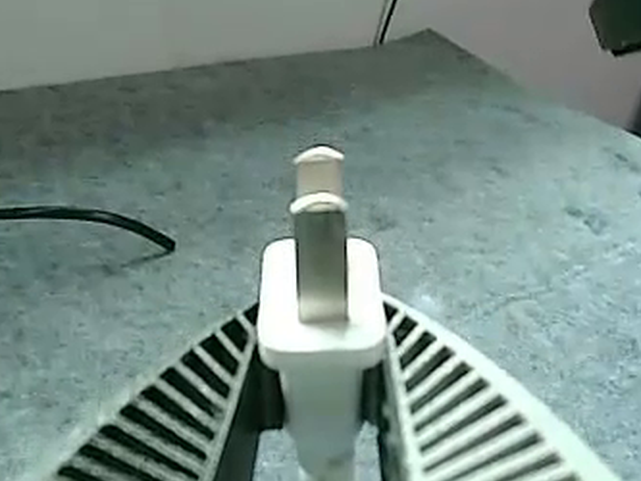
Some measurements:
closer to camera (the two-prong plug @ (322, 303) vs point (464, 220)) = the two-prong plug @ (322, 303)
point (443, 195) distance from viewpoint = 572 mm
which nearer point (420, 356) vs point (626, 249) = point (420, 356)
point (237, 112) camera depth = 637 mm
lens-to-point (314, 458) distance = 127 mm
the two-prong plug @ (322, 303)–point (624, 293) distance = 411 mm
sensor-to-point (624, 293) distance = 490 mm
d(point (237, 112), point (443, 195)) = 169 mm
